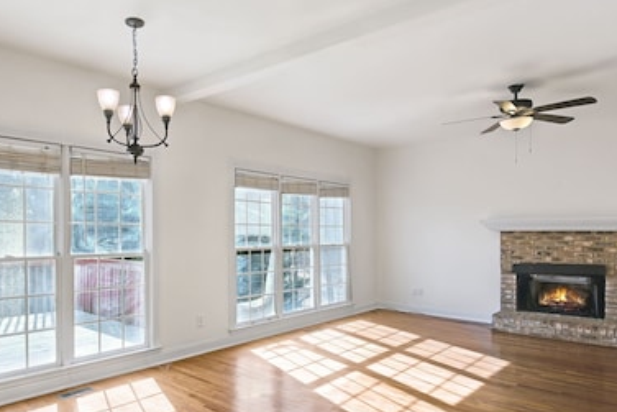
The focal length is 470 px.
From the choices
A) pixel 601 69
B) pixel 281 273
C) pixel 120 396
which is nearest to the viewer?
pixel 120 396

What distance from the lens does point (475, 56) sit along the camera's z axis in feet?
13.8

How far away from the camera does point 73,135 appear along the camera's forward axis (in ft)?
13.1

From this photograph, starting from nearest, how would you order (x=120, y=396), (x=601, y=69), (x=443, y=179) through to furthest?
(x=120, y=396) → (x=601, y=69) → (x=443, y=179)

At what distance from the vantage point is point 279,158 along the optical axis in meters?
6.34

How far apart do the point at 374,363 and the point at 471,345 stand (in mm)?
1564

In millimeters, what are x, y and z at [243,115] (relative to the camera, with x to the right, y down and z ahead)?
(-837, -1109, 5803)

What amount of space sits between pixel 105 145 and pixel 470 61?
3345 mm

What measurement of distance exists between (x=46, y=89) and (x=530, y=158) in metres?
6.25

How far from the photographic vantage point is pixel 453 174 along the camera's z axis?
7671 millimetres

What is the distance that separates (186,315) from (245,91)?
2.50 metres

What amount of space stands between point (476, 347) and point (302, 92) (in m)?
3.60

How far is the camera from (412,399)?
3.94m

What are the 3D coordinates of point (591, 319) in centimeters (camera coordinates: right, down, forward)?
(355, 146, 642)

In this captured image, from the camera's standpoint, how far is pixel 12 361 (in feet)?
11.7

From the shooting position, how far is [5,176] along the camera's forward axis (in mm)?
3590

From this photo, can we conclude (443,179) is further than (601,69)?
Yes

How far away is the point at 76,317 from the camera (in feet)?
13.1

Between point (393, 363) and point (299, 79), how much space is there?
3.04 metres

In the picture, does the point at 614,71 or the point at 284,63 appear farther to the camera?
the point at 614,71

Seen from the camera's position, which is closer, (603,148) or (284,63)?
(284,63)

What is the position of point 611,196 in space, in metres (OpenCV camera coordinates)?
(3.81, -0.10, 6.57)

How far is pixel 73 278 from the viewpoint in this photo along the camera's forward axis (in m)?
3.96
